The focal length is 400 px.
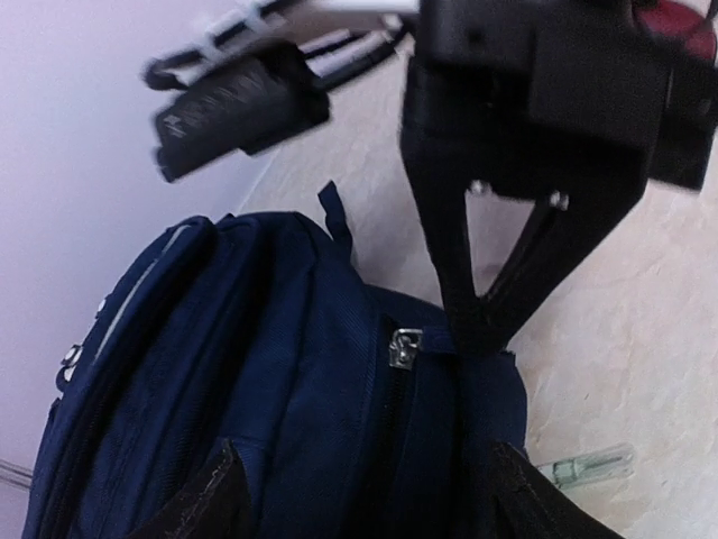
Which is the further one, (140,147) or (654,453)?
(140,147)

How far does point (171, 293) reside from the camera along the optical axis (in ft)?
0.631

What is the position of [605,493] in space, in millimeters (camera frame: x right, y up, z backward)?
(120, -109, -147)

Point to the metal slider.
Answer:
[404, 346]

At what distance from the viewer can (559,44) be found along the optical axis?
0.066 m

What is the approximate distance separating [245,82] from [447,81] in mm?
53

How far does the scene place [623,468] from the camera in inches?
5.79

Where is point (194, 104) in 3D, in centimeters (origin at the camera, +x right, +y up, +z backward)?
(-4.7, 4.7, -10.0)

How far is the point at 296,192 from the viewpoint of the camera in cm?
49.7

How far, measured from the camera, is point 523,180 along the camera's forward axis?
0.094m

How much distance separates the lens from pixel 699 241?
16.5 cm

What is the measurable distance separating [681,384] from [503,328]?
0.120m

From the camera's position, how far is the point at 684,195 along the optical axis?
0.180m

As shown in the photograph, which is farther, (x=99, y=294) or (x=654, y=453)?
(x=99, y=294)

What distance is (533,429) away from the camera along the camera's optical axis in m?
0.190

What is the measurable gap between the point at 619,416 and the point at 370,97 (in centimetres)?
46.9

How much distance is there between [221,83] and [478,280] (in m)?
0.209

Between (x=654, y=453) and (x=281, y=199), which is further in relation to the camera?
(x=281, y=199)
